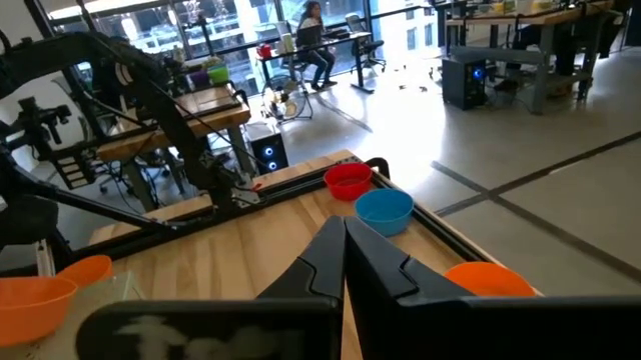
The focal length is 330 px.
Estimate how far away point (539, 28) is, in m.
3.129
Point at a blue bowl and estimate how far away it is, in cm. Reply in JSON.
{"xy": [384, 206], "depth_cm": 70.4}
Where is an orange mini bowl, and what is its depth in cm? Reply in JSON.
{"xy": [50, 290], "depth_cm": 43.8}
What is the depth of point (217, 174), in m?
0.754
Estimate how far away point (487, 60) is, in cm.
337.2
